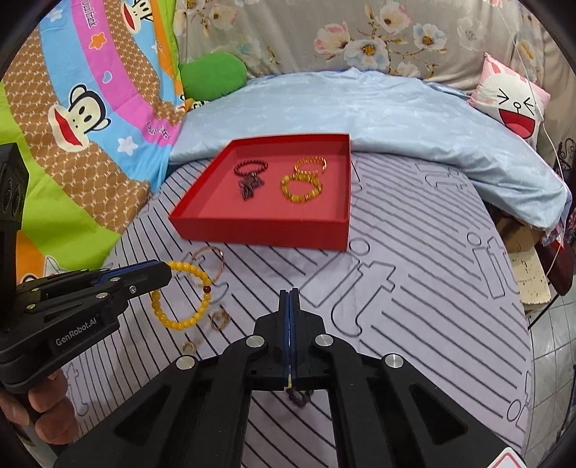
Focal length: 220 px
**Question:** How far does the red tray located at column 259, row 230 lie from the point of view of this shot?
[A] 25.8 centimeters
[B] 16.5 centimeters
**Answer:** A

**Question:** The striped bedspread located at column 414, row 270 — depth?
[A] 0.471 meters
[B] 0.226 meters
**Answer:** B

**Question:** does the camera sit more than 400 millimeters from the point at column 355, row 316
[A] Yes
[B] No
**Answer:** B

